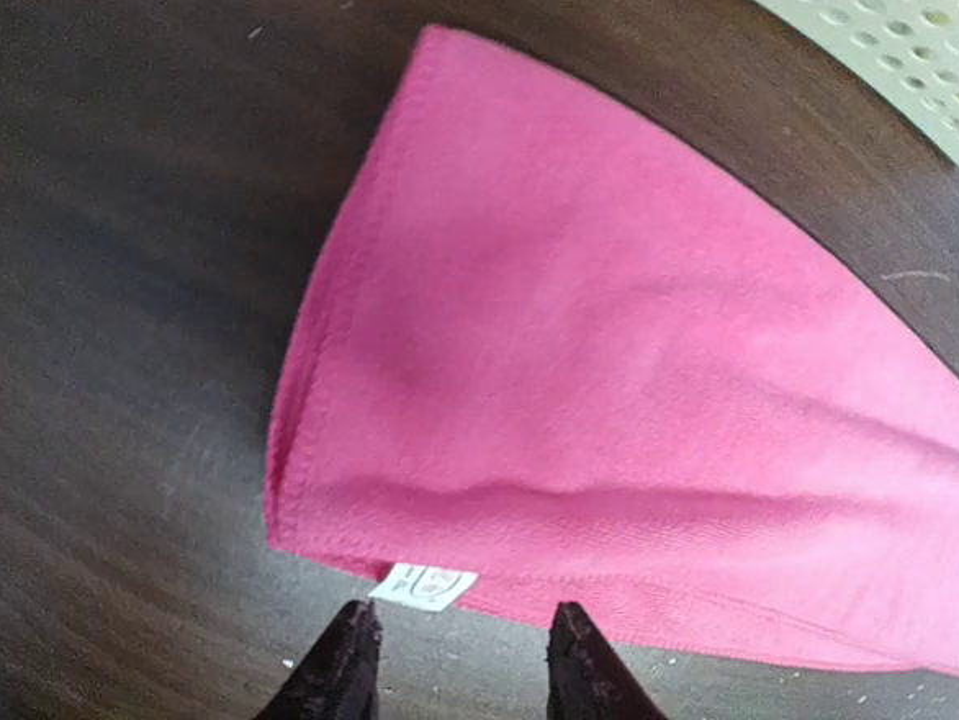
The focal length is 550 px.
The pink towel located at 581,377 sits eight centimetres from the gripper's fingertips.
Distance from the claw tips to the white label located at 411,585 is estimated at six centimetres.
